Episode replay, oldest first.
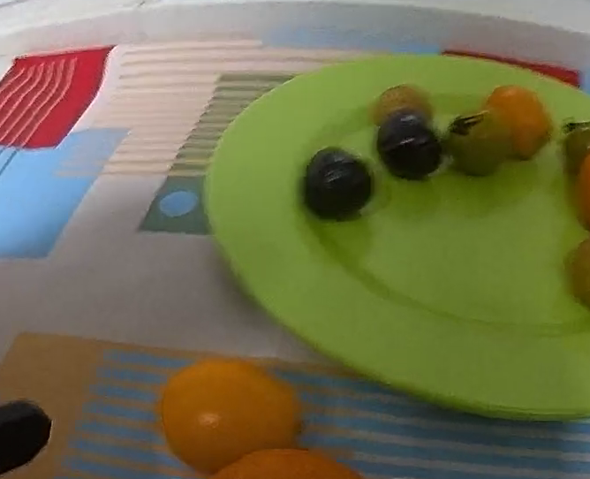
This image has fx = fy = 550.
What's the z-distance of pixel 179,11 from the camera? about 0.322 meters
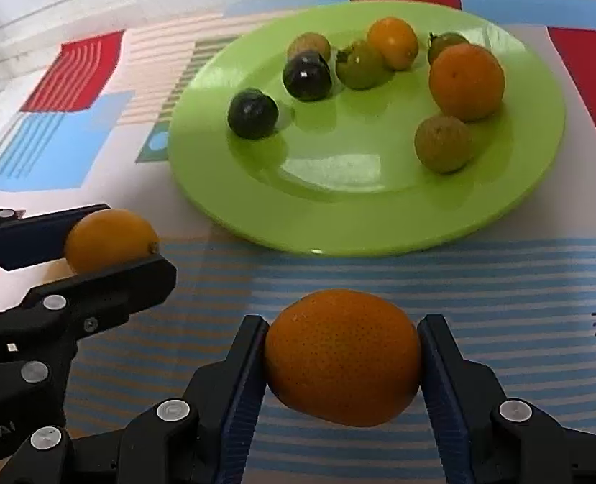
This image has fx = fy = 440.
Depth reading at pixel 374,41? about 0.244 meters
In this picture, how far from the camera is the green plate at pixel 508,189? about 0.172 meters
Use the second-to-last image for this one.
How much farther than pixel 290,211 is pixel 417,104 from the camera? about 0.034 meters
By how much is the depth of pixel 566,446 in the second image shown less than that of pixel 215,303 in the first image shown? 0.126 meters
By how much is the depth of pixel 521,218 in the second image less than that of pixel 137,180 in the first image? 0.064 meters
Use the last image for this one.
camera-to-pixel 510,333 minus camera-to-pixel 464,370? about 0.065 meters
